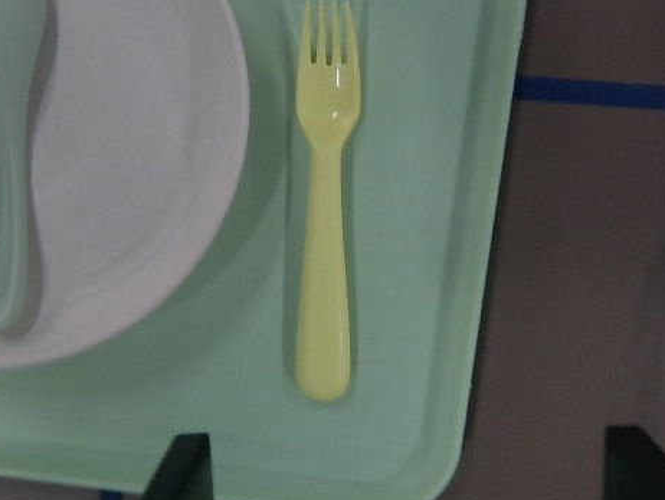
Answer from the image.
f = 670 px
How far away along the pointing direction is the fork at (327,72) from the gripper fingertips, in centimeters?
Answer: Looks like 11 cm.
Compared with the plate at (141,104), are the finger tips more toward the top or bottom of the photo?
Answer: The finger tips are closer to the bottom edge than the plate at (141,104).
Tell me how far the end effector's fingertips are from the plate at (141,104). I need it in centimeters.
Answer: roughly 17 cm
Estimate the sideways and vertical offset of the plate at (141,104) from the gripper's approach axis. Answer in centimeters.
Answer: Move 10 cm left and 9 cm up.
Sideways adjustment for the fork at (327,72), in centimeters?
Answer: Something like 2 cm left.
